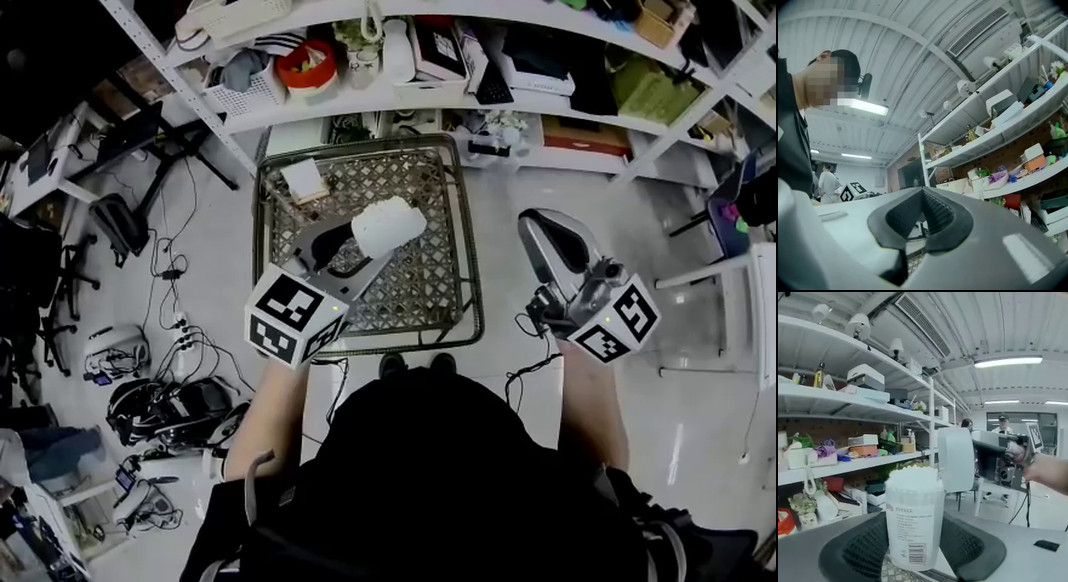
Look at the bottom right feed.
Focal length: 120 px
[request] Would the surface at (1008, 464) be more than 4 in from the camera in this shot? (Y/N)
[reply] Y.
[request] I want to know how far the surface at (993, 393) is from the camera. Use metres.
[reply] Around 3.63 m.
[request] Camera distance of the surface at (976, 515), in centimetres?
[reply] Around 130 cm.
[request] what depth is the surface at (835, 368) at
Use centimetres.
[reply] Around 87 cm.
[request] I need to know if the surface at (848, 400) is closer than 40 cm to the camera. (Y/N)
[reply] N.
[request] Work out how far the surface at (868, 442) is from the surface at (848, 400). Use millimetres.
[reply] Around 354 mm.
